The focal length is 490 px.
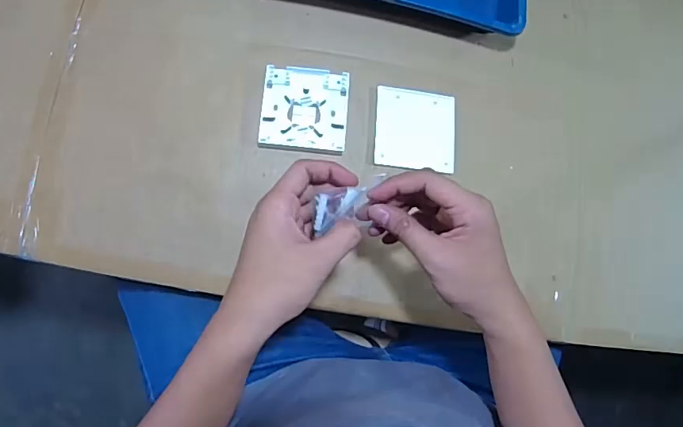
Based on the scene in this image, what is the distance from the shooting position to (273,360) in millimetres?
475

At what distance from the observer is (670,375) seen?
1171 mm

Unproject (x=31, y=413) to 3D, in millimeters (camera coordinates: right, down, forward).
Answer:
(-827, 540, 1049)

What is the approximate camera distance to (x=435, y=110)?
51.5 cm

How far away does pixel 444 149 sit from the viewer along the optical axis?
0.510 metres

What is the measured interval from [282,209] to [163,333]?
238 mm

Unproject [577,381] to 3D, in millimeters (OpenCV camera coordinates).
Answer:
(801, 534, 1421)

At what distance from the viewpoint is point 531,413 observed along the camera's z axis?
1.201 ft

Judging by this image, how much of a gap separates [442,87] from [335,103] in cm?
12.2

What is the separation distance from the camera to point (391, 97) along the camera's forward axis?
0.512 m

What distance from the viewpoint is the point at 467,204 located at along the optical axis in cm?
35.5

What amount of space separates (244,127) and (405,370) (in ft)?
0.942

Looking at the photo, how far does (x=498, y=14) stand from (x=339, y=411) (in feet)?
1.517

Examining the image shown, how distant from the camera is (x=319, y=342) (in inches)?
20.10

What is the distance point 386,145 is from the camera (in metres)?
0.504

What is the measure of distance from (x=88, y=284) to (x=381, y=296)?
90.8cm

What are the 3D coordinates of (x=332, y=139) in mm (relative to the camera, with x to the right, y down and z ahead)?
(-9, -76, 499)
